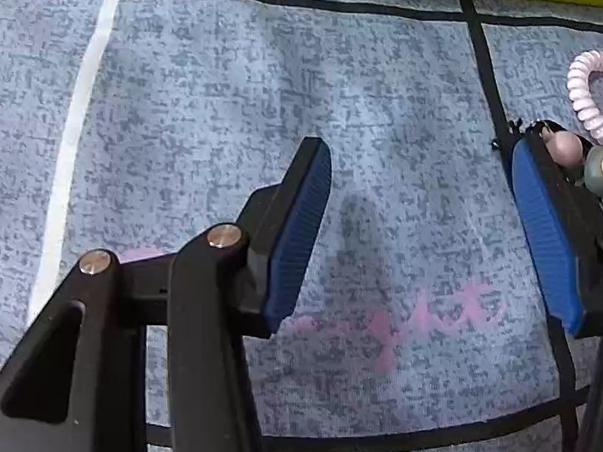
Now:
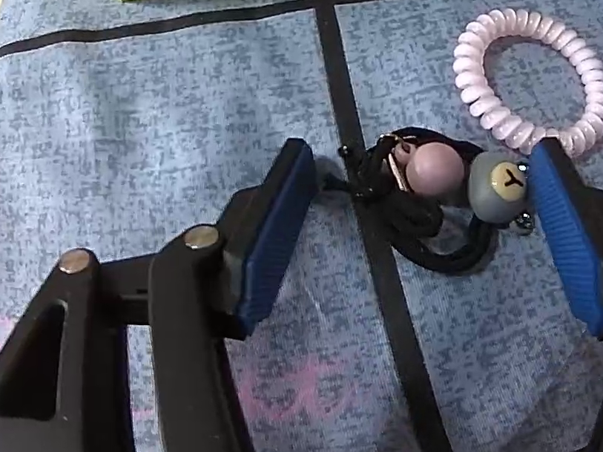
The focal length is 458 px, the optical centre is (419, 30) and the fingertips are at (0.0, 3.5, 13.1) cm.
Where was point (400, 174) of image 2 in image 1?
[545, 148]
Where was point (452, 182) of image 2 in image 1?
[578, 161]
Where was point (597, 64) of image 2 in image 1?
out of view
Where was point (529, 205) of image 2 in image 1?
out of view
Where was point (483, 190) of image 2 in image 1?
[594, 171]
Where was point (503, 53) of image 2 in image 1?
[594, 82]
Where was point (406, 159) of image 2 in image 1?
[549, 138]
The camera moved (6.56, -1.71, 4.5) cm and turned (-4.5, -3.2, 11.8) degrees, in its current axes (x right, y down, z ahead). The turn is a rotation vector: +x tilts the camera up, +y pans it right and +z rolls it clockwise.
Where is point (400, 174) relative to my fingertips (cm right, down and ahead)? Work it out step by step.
Same point in image 1: (545, 148)
Lens distortion: small
With the camera's turn undone = (545, 148) rotated by (4.5, 3.2, -11.8) degrees = (589, 82)
Parallax in x = 589 − 400 = 189 px
Pixels from centre = 589 − 419 = 170 px
Depth = (focal length × move right − pixels from centre × move ahead) ÷ parallax = (458 × 6.56 − 170 × 4.5) ÷ 189 = (3004.48 − 765) ÷ 189 = 2239.48 ÷ 189 = 11.8 cm
Right of the camera ≈ -0.5 cm
Down from the camera ≈ 3.9 cm
From the fingertips = (right, down, depth) − fingertips = (-0.5, 3.9, 11.8) − (0.0, 3.5, 13.1) = (-0.5, 0.4, -1.3) cm
Is that point where the fingertips would close? yes
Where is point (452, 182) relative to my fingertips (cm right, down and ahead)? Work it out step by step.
Same point in image 1: (578, 161)
Lens distortion: too large to triangulate
Depth ≈ 11.2 cm
Right of the camera ≈ 0.8 cm
Down from the camera ≈ 3.9 cm
From the fingertips = (right, down, depth) − fingertips = (0.8, 3.9, 11.2) − (0.0, 3.5, 13.1) = (0.8, 0.4, -1.9) cm
Is that point where the fingertips would close? yes
